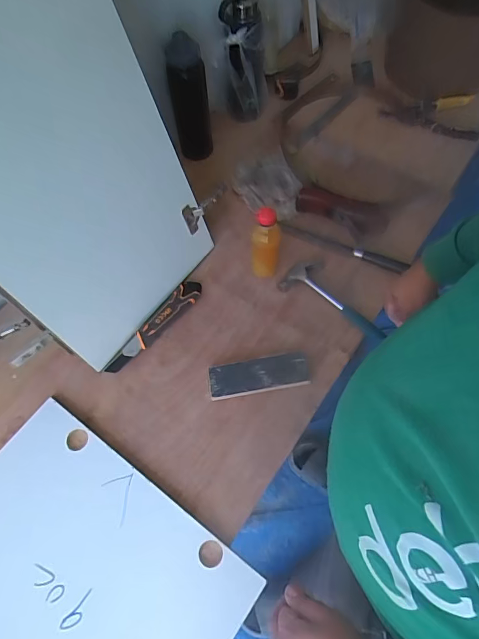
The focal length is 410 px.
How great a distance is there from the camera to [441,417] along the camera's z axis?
242mm

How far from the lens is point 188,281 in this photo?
834 millimetres

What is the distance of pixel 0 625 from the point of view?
0.574 meters

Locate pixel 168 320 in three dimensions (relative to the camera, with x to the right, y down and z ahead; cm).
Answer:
(-13.7, 0.2, 78.8)

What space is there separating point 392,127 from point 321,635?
1038 mm

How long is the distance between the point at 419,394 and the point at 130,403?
1.894 feet

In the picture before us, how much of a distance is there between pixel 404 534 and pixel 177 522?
461 millimetres

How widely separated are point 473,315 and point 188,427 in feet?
1.824

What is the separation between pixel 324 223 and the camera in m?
0.875

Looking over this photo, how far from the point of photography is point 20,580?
599 millimetres

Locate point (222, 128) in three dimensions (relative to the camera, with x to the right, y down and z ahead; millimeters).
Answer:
(-44, -484, 1029)

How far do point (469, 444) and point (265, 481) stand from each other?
50.3cm

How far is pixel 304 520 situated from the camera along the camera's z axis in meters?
1.208

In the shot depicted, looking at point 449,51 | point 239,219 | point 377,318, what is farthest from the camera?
point 449,51

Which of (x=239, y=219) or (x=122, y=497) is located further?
(x=239, y=219)

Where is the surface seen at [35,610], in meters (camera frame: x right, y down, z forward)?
(-0.293, 0.418, 0.582)

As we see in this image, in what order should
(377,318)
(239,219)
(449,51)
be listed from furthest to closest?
(449,51)
(239,219)
(377,318)

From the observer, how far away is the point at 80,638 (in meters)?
0.571

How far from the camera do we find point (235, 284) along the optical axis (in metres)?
0.836

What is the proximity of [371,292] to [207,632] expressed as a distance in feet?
2.025

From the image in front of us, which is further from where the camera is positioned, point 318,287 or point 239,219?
point 239,219

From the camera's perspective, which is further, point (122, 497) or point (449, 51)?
point (449, 51)

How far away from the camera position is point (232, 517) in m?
0.644
